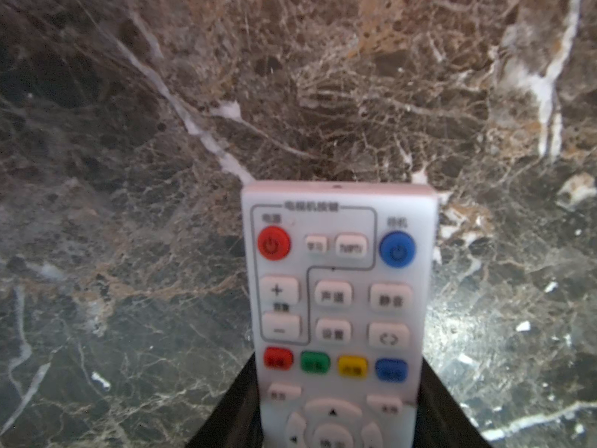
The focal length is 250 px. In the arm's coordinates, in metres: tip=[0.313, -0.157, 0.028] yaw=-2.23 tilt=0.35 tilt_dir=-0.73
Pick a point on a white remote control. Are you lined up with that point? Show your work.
White remote control: at (341, 241)
Going straight down, the gripper lands at: (333, 361)
Error right in the picture ≈ 0.002 m
Error up in the picture ≈ 0.048 m
Picture right, in the arm's axes = (cos(yaw), sin(yaw)) = (cos(-2.23), sin(-2.23)) = (-0.612, -0.790)
Picture up, in the arm's axes = (-sin(yaw), cos(yaw)) = (0.790, -0.612)
Move = error right * picture right + error up * picture up = 0.002 * (-0.612, -0.790) + 0.048 * (0.790, -0.612) = (0.037, -0.031) m
New position = tip + move = (0.313, -0.157) + (0.037, -0.031) = (0.350, -0.188) m
Length of the move = sqrt(0.037^2 + (-0.031)^2) = 0.048 m
Lined up (within 0.02 m)? 0.048 >= 0.02, so no
